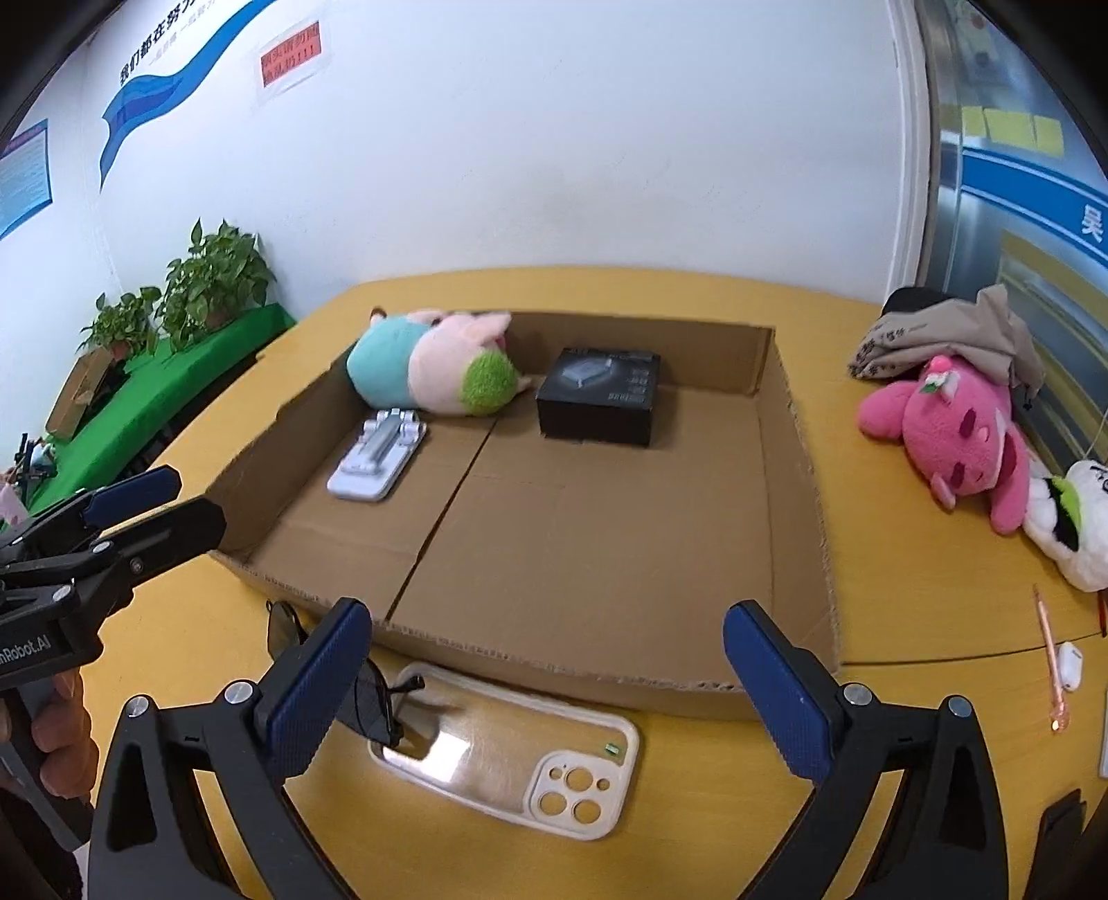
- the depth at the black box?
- approx. 351mm
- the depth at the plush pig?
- approx. 374mm
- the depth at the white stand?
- approx. 366mm
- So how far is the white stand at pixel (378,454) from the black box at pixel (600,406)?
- approx. 202mm
